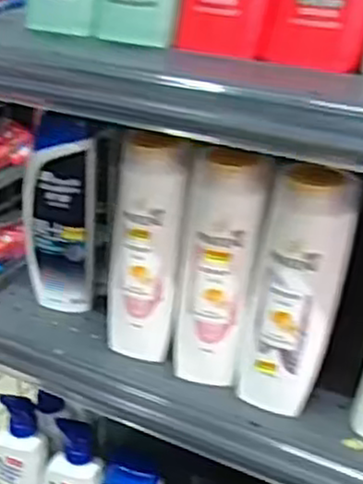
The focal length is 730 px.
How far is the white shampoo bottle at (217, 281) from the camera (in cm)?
63.6
